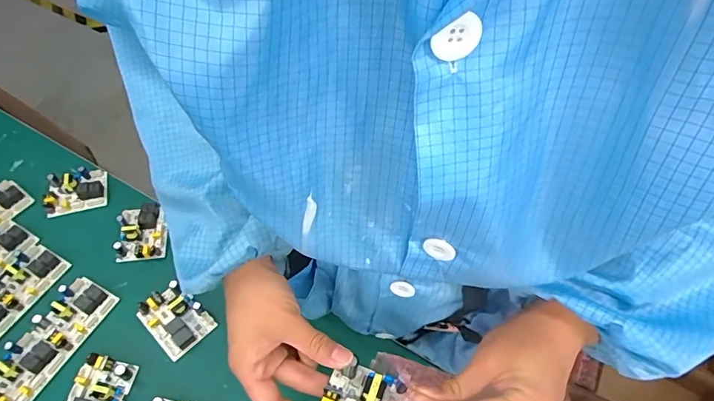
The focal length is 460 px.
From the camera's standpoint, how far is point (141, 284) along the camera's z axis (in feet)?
1.832

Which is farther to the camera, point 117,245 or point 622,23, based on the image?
point 117,245

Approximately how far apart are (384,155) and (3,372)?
500 millimetres

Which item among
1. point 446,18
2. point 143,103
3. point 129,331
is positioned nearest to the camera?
point 446,18

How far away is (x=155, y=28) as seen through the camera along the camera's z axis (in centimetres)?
18.4

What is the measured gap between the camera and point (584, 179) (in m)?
0.248

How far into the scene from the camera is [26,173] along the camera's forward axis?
677mm

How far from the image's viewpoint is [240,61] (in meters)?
0.190

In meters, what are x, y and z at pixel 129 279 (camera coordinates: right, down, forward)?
(-0.292, 0.101, 0.563)

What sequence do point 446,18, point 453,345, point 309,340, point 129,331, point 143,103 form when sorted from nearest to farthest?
1. point 446,18
2. point 309,340
3. point 143,103
4. point 453,345
5. point 129,331

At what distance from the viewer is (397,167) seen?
10.49 inches

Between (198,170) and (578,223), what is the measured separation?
281 millimetres

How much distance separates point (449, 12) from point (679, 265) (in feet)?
0.830

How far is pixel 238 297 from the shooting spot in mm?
353

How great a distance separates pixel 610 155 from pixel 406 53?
0.108 m

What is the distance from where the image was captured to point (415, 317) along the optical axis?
1.348 feet

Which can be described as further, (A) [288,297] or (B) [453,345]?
(B) [453,345]

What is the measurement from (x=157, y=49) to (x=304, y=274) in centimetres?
28.4

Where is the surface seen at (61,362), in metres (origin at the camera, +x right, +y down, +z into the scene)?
(-0.340, 0.186, 0.496)

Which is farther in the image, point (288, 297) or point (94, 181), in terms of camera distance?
point (94, 181)

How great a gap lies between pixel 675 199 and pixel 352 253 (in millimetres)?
176

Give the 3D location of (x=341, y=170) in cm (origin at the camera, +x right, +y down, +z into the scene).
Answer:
(-1.0, -1.7, 26.7)

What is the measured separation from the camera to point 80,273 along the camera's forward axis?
0.561 m
